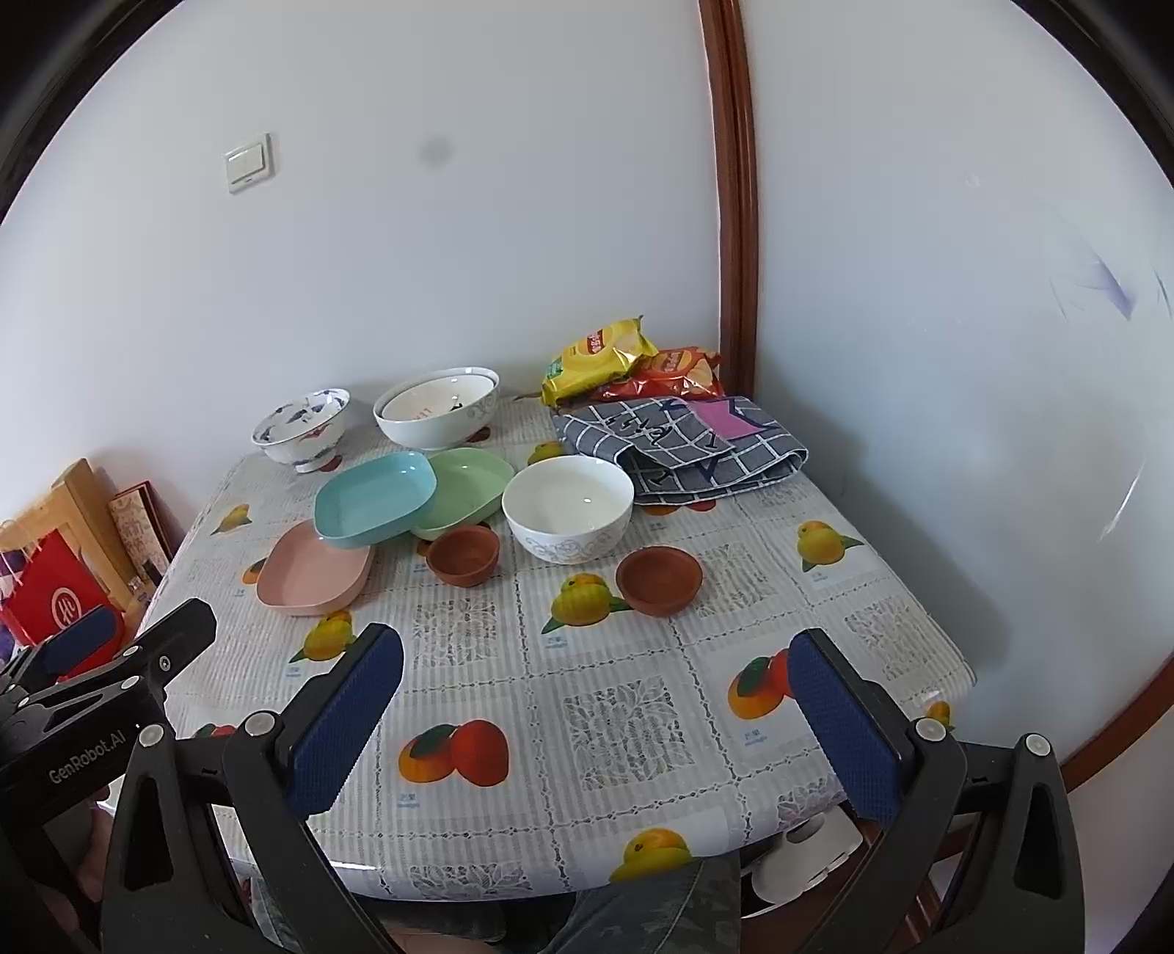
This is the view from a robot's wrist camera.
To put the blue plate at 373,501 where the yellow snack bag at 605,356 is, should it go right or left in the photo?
Right.
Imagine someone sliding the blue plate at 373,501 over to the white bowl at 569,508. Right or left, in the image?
Right.
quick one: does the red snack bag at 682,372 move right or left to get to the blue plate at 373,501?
Left.
